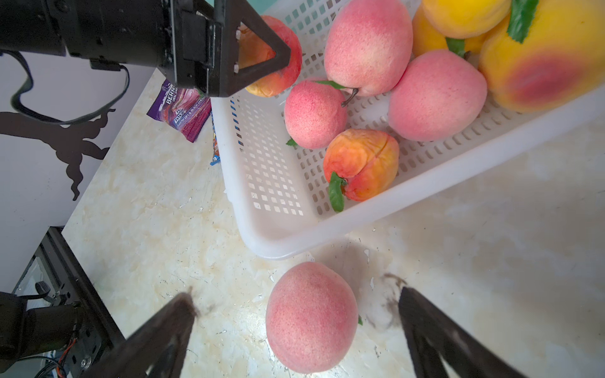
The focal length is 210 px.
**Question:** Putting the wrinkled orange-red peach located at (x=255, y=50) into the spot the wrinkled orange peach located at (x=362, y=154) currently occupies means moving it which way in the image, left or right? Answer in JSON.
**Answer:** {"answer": "right"}

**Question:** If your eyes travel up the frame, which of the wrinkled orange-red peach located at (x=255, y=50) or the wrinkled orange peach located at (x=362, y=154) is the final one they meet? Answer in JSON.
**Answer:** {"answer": "the wrinkled orange-red peach"}

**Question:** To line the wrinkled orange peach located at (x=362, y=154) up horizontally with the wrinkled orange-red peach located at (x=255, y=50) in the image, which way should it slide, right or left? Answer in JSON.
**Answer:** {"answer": "left"}

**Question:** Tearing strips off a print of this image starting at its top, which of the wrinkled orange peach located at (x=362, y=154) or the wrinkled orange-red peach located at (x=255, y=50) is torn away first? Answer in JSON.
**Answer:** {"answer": "the wrinkled orange-red peach"}

